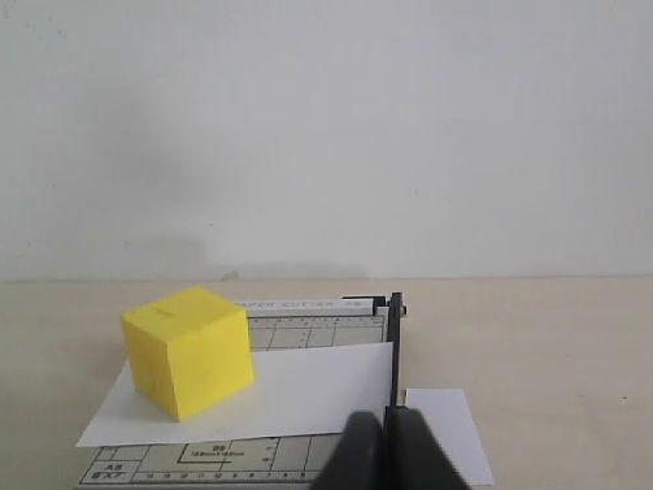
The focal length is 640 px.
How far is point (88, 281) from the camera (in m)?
0.720
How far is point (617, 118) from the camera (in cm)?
60.2
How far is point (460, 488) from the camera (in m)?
0.089
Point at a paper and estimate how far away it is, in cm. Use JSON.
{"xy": [307, 390], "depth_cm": 45.4}
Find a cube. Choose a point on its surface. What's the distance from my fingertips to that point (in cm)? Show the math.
Where the fingertips would meet: pixel (384, 453), depth ≈ 12.0 cm
Cube: pixel (186, 338), depth ≈ 40.8 cm
Forward = object depth − fingertip depth = 40.8 − 12.0 = 28.8 cm
Right of the fingertips ≈ -12.7 cm
Down from the fingertips ≈ 0.3 cm
Total distance = √(forward² + right² + down²) = √(28.8² + (-12.7)² + 0.3²) = 31.5 cm
